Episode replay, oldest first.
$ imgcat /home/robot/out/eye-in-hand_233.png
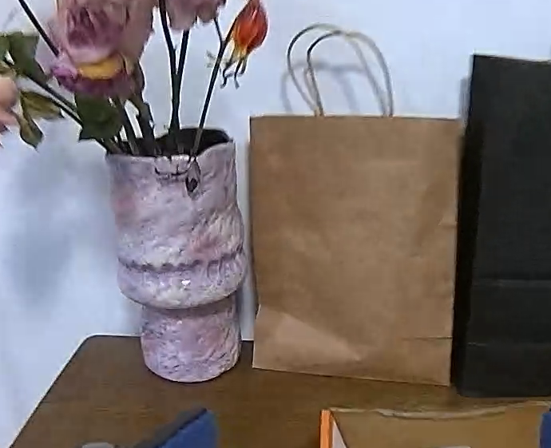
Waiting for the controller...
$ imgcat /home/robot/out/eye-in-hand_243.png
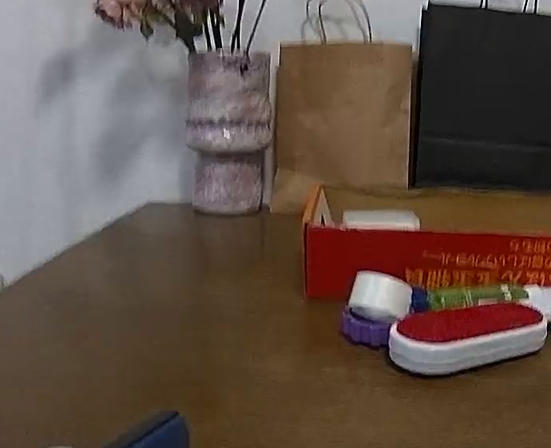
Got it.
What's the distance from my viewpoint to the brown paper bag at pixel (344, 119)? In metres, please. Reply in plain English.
Roughly 0.889 m from the viewpoint.
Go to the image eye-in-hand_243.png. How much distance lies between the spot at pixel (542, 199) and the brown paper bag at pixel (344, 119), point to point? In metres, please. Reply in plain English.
I'd say 0.322 m.
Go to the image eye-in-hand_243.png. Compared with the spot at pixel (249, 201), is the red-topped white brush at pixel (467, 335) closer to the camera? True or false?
true
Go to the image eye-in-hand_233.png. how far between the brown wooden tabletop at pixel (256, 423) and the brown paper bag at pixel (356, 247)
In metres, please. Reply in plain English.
It's about 0.197 m.
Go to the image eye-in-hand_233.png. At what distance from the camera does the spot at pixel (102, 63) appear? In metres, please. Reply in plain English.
I'd estimate 0.418 m.
